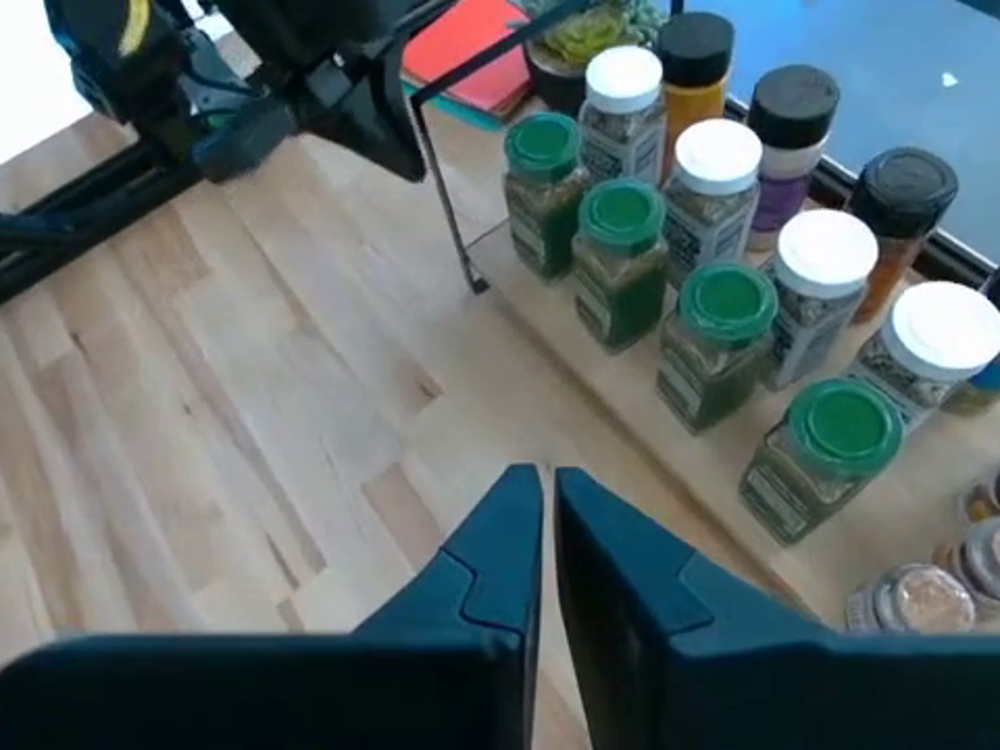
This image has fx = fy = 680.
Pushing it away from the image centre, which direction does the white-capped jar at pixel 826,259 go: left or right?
Right.
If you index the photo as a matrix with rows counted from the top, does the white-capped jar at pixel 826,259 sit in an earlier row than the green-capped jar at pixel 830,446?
Yes.
